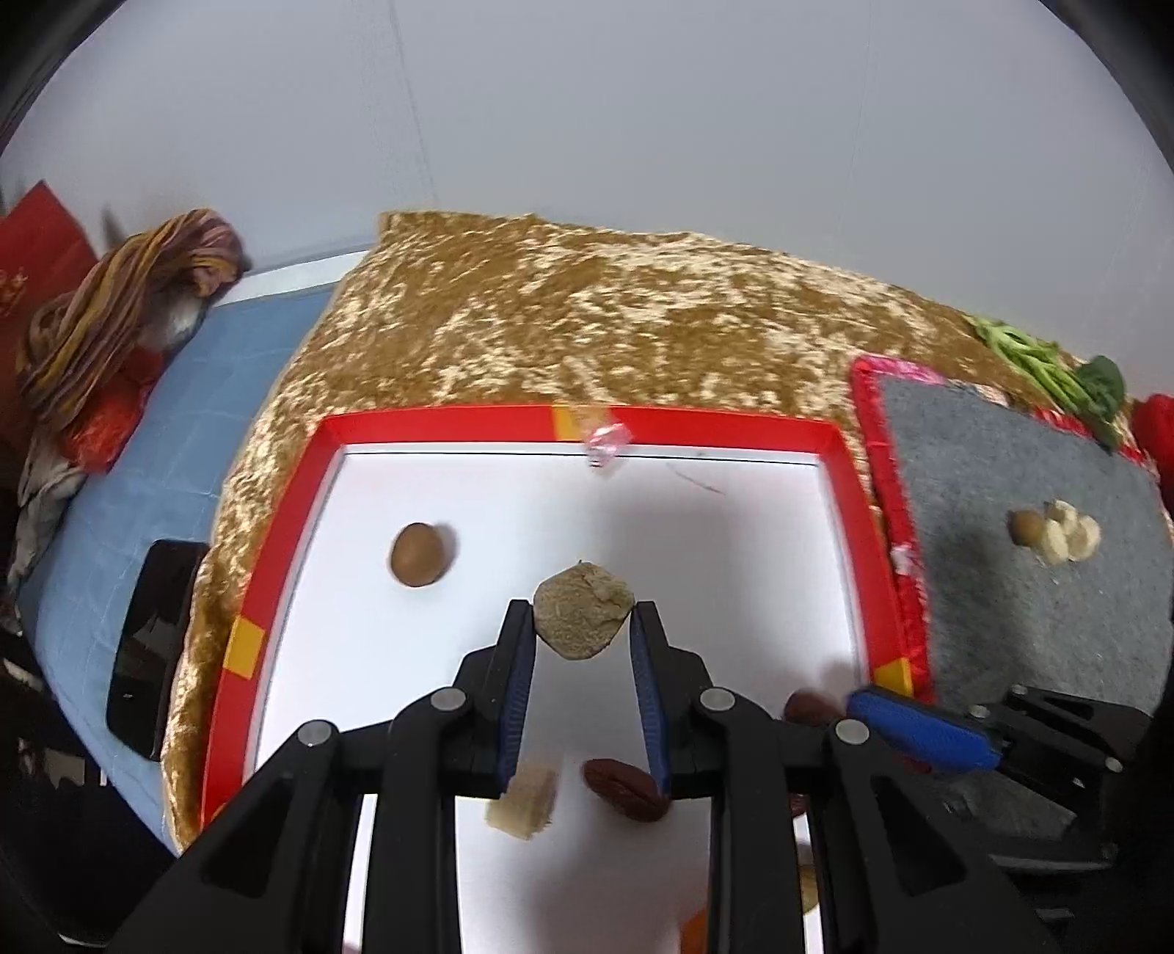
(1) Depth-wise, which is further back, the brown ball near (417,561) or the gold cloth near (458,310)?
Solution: The gold cloth is deeper.
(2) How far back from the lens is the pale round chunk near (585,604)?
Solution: The camera is 11.7 centimetres from the pale round chunk near (585,604).
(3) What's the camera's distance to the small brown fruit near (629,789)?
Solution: I'd say 11.9 centimetres.
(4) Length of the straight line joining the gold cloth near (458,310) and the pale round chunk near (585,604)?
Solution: Best guess: 23.3 centimetres.
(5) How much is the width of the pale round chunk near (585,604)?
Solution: My estimate is 2.4 centimetres.
